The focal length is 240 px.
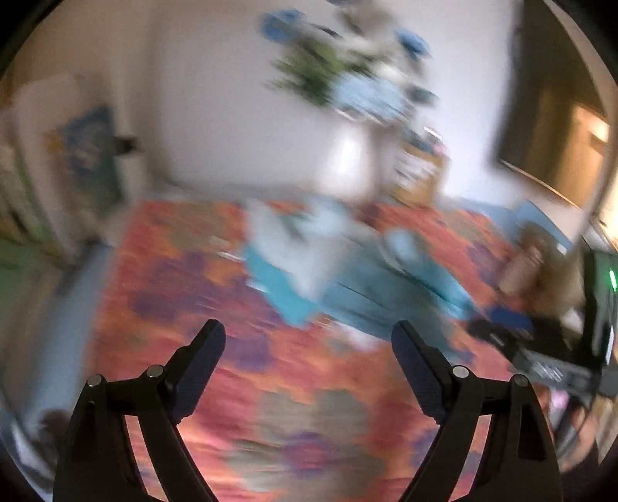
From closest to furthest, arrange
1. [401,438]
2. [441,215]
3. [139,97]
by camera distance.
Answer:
1. [401,438]
2. [139,97]
3. [441,215]

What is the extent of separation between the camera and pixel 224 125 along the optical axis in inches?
13.74

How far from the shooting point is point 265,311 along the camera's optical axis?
0.785ft

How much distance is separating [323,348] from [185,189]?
0.356 metres

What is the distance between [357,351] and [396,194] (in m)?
0.342

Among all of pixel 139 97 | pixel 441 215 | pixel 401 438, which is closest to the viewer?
pixel 401 438

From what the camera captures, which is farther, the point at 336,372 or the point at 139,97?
the point at 139,97

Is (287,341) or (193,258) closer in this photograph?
(287,341)

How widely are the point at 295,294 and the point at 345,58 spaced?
1.017 feet

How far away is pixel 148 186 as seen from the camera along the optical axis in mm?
342

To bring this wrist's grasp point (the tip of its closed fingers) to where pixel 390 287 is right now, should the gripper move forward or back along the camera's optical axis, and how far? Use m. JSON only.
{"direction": "forward", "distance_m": 0.053}

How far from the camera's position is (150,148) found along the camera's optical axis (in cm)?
34.0

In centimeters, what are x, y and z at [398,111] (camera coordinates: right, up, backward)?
(12.2, 19.4, -25.3)

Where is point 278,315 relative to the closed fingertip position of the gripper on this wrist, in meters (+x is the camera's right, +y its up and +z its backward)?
(-0.028, -0.024, -0.107)

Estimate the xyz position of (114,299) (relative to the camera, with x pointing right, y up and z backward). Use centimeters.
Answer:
(-22.9, -5.0, -21.3)

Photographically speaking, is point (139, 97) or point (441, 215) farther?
point (441, 215)

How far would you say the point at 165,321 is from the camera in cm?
21.2

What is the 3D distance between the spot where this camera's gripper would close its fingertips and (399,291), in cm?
9.1

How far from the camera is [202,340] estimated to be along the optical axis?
88 millimetres

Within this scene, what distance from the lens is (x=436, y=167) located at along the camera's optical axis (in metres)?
0.365

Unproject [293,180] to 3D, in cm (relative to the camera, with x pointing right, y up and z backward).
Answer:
(-2.5, 15.3, -44.9)

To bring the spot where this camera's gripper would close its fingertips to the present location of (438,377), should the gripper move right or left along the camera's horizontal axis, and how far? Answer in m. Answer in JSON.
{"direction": "right", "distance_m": 0.045}

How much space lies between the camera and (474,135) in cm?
40.2

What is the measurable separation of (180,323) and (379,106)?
341 mm

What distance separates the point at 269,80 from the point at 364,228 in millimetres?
295

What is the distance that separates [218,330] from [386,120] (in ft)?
1.008

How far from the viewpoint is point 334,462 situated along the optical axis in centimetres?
13.7
